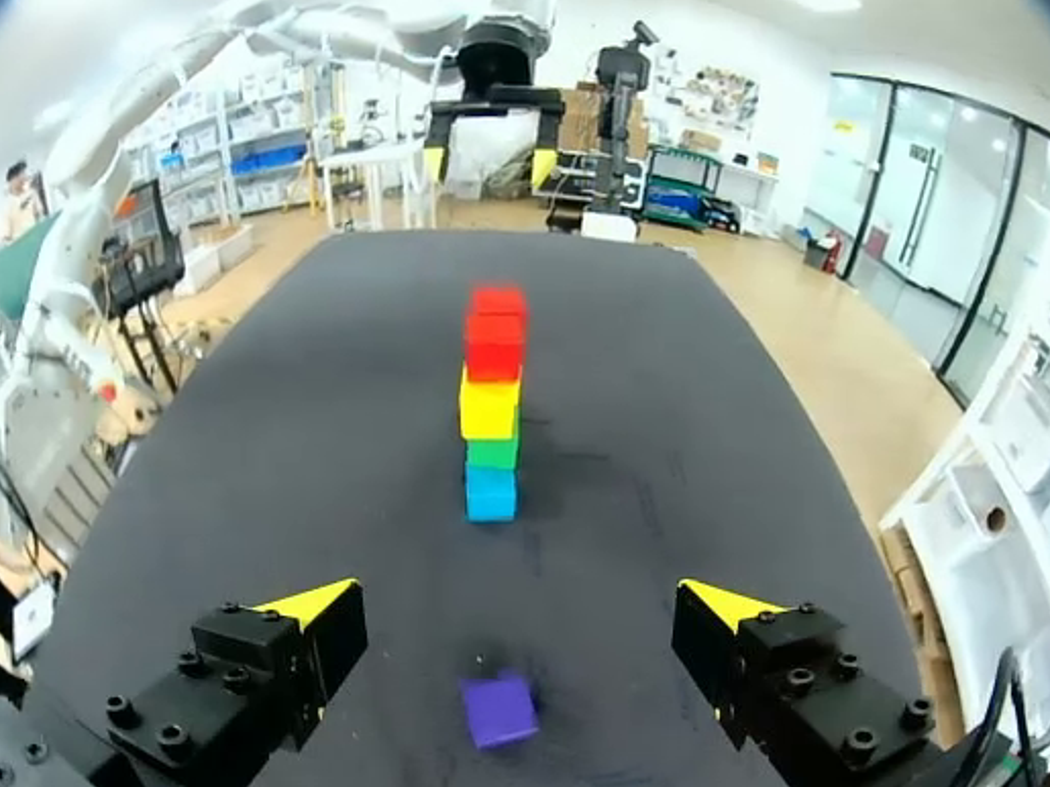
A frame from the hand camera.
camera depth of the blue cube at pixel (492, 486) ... 0.265 m.
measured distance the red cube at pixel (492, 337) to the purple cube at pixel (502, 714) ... 0.189 m.
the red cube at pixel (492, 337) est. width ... 0.030 m.
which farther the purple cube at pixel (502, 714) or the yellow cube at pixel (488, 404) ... The yellow cube.
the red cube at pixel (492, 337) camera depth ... 0.224 m.
